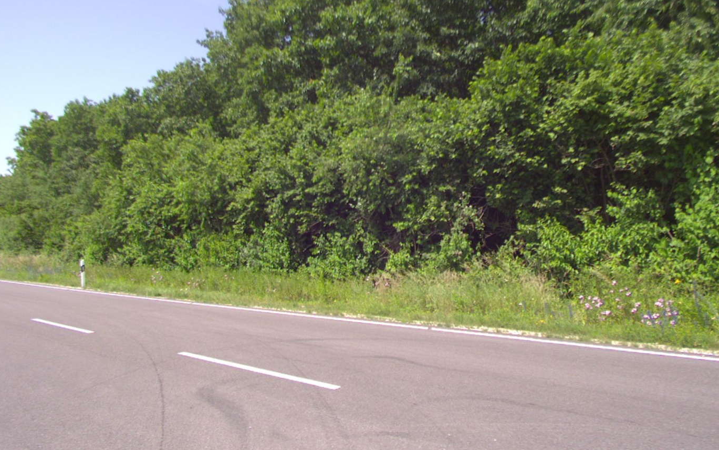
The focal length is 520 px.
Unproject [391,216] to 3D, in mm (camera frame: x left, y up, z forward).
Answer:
(-1029, 259, 16956)

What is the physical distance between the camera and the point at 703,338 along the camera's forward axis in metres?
7.80

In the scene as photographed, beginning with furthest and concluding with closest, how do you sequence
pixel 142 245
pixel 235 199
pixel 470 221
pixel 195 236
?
pixel 142 245 → pixel 195 236 → pixel 235 199 → pixel 470 221

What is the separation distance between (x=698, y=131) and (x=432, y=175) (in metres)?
6.87

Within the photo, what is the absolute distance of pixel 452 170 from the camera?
15.1 m

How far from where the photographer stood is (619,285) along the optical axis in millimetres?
10209

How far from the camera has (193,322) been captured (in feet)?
34.5

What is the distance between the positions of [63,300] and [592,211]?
1534cm

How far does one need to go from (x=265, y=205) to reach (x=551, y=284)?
12.3 metres

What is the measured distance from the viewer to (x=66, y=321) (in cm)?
1094

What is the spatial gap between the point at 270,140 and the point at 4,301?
11556 mm

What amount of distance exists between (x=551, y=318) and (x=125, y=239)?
2483 centimetres

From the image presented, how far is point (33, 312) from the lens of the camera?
41.7 ft

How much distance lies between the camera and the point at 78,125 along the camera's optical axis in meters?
60.5

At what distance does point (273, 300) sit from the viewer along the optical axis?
50.0 ft

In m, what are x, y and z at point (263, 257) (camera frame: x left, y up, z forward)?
(3.66, -1.20, 19.84)

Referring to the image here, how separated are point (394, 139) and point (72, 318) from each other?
9.85 metres

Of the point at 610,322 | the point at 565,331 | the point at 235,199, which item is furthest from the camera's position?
the point at 235,199

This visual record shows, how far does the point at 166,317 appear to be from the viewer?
36.8 feet

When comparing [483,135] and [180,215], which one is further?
[180,215]

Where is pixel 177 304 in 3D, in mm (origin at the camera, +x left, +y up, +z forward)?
(4891, -2079, 13923)

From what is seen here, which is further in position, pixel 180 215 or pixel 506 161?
pixel 180 215

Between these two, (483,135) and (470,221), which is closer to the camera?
(483,135)
